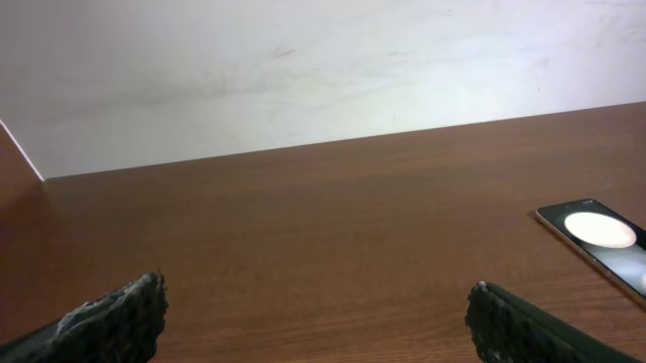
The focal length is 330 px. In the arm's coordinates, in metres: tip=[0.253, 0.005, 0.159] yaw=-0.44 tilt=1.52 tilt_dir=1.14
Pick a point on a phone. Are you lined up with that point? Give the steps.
Phone: at (598, 237)
Where the gripper would land if lowered vertically: below the image
Error right in the image ≈ 0.253 m
Error up in the image ≈ 0.188 m
Image right, in the arm's axes = (cos(yaw), sin(yaw)) = (cos(-0.44), sin(-0.44)) = (0.905, -0.426)
Image up, in the arm's axes = (-sin(yaw), cos(yaw)) = (0.426, 0.905)
Move = error right * image right + error up * image up = 0.253 * (0.905, -0.426) + 0.188 * (0.426, 0.905) = (0.309, 0.062) m
Target = tip + move = (0.253, 0.005) + (0.309, 0.062) = (0.562, 0.067) m
Distance to move = sqrt(0.309^2 + 0.062^2) = 0.315 m
Lined up (within 0.02 m)? 0.315 >= 0.02, so no
